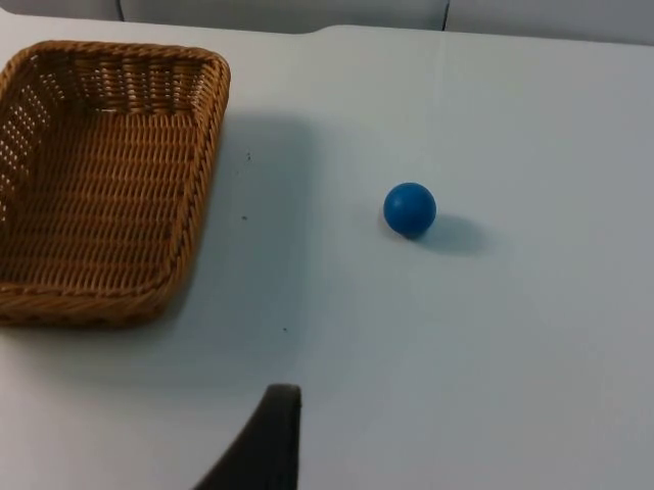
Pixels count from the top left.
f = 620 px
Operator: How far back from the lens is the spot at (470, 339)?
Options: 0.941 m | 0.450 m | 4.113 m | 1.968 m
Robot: 0.450 m
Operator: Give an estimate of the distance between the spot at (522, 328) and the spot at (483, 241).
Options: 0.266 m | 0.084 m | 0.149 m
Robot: 0.084 m
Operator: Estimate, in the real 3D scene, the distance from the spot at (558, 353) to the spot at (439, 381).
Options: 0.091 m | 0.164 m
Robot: 0.091 m
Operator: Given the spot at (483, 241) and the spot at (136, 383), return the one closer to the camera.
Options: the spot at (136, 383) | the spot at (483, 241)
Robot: the spot at (136, 383)
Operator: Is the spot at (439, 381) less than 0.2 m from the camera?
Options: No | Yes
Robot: No
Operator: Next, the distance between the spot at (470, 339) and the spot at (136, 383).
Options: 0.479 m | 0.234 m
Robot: 0.234 m
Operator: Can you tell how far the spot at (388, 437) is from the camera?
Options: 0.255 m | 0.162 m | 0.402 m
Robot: 0.402 m
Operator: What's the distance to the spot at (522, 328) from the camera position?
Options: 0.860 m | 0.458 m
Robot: 0.458 m
